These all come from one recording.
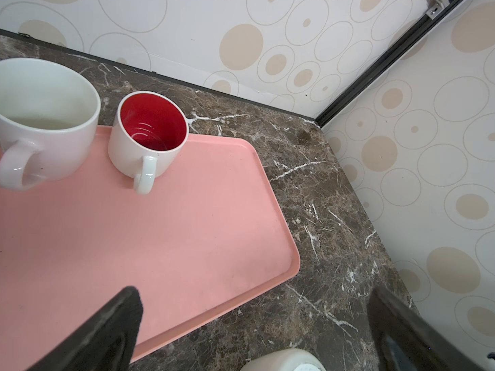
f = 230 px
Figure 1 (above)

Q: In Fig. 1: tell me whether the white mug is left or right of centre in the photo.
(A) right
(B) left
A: B
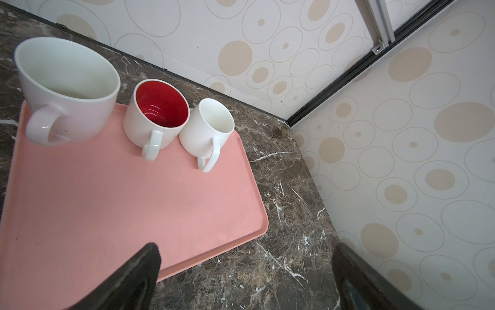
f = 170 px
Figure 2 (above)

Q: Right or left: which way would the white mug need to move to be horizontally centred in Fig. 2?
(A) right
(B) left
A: A
